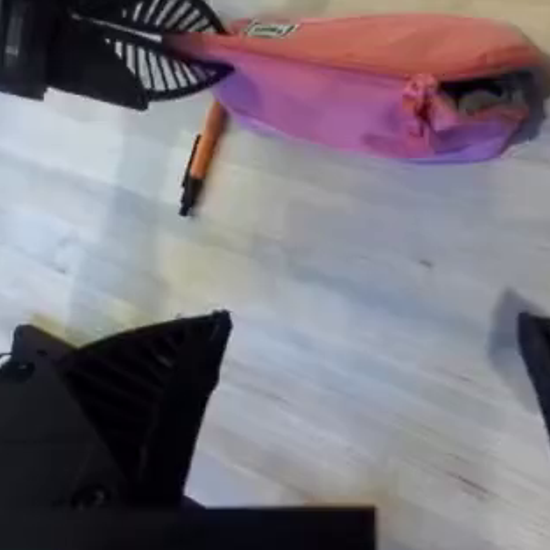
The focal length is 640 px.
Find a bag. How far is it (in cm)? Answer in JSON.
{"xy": [417, 86], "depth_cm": 31.6}
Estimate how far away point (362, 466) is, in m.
0.438
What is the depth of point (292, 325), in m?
0.462
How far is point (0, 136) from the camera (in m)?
0.618
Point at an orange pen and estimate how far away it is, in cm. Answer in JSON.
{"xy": [206, 143], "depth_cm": 48.7}
